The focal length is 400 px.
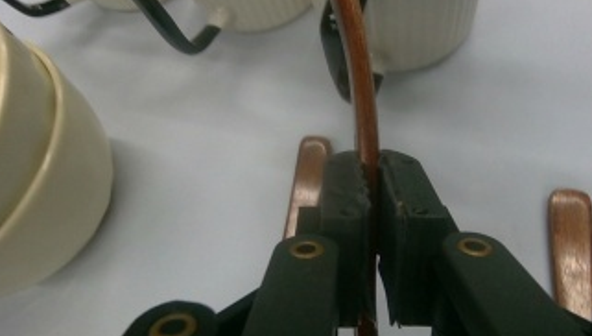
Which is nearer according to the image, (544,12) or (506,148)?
(506,148)

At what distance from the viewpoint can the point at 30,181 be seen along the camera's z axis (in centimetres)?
15.2

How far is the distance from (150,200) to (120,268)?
0.036 metres

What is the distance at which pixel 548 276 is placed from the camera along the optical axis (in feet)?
0.506

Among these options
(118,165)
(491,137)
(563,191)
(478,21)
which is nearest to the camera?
(563,191)

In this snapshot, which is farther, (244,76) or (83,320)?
(244,76)

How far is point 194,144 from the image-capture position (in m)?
0.223

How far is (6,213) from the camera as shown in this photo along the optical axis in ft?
0.481

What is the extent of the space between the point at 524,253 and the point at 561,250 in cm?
1.4

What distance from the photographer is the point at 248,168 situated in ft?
0.684

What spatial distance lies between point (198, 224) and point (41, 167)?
0.072m

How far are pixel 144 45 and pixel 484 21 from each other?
0.676ft

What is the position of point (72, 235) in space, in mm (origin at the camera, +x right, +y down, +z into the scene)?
(-95, 29, 181)

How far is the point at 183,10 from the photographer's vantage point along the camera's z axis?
267mm

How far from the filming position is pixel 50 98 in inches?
6.47

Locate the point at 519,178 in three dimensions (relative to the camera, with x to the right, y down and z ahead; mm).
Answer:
(101, 5, 172)

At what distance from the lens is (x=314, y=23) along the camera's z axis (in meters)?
0.235

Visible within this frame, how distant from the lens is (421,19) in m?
0.166

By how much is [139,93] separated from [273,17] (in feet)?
0.304

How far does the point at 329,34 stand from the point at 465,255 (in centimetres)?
7.9

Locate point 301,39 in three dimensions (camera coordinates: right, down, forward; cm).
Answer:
(0.4, -7.5, 23.2)

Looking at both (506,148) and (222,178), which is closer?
(506,148)

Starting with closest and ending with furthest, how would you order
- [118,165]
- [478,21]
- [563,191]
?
[563,191]
[478,21]
[118,165]
